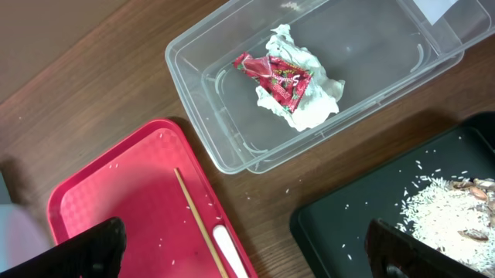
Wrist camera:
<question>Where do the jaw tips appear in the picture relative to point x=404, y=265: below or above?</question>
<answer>above</answer>
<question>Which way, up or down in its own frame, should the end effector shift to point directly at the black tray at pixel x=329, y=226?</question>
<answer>down</answer>
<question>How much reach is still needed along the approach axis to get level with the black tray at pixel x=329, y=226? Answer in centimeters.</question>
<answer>18.3cm</answer>
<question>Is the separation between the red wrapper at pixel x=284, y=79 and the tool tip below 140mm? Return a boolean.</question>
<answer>false</answer>
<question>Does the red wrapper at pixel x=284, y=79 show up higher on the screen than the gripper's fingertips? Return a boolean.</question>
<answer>true</answer>
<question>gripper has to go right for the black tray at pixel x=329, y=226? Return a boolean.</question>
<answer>true</answer>
